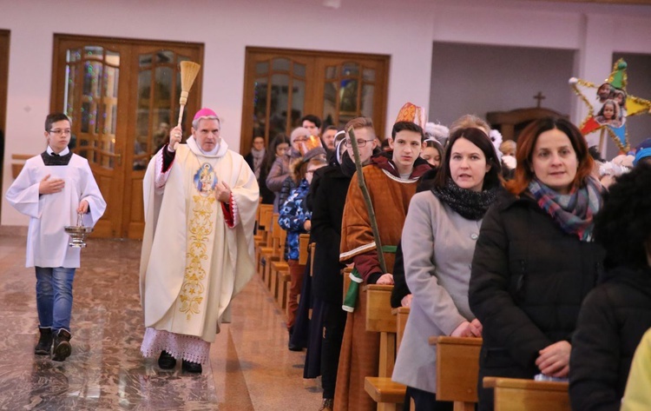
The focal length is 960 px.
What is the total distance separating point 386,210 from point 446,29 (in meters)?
10.6

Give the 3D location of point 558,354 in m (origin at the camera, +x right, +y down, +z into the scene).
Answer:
(0.62, 0.39, 2.55)

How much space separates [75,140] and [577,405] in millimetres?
12583

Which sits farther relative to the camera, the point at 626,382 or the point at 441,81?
the point at 441,81

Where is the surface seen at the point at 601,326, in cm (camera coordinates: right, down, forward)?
(64, 28, 220)

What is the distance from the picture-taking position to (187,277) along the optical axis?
243 inches

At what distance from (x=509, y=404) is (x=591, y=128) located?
573 cm

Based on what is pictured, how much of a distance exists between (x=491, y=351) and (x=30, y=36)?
39.8 feet

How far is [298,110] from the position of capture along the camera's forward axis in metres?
14.5

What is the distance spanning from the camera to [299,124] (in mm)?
14438

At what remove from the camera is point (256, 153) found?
44.8ft

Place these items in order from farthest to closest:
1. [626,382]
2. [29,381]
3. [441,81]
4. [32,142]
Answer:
[441,81] > [32,142] > [29,381] > [626,382]

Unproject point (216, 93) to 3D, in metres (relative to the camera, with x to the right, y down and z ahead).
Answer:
(-1.60, -1.65, 14.09)

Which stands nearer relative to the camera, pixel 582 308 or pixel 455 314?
pixel 582 308

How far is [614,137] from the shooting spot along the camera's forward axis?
7609 mm

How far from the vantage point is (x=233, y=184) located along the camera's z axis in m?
6.29

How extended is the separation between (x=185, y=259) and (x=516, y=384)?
394 cm

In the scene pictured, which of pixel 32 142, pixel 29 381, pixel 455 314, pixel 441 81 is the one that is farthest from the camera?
pixel 441 81

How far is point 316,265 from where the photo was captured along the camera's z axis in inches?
209

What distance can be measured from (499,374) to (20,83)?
12159 millimetres

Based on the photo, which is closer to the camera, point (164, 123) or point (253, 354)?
point (253, 354)

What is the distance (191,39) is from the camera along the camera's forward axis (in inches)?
548

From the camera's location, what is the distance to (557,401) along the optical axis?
247 centimetres
